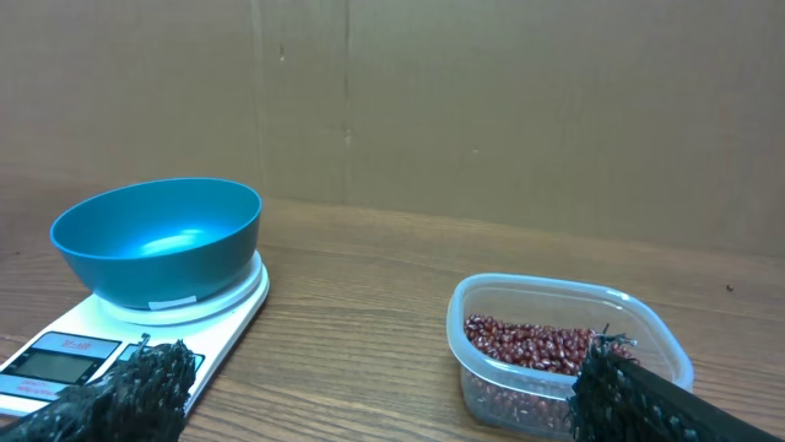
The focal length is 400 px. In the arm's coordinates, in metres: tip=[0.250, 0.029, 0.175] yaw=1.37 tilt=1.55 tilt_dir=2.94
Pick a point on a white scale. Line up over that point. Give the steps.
White scale: at (91, 339)
Where the gripper would land: below the image
Offset right in the image ≈ -0.234 m
Offset up in the image ≈ 0.176 m
Image right, in the arm's axes = (cos(yaw), sin(yaw)) = (cos(1.37), sin(1.37)) = (0.199, 0.980)
Image up, in the arm's axes = (-sin(yaw), cos(yaw)) = (-0.980, 0.199)
Move = offset right · image right + offset up · image up = -0.234 · (0.199, 0.980) + 0.176 · (-0.980, 0.199) = (-0.219, -0.194) m
Target = tip + move = (0.250, 0.029) + (-0.219, -0.194) = (0.031, -0.165) m
Distance to move = √((-0.219)² + (-0.194)²) = 0.293 m
Lined up before moving (within 0.02 m)? 0.293 ≥ 0.02, so no
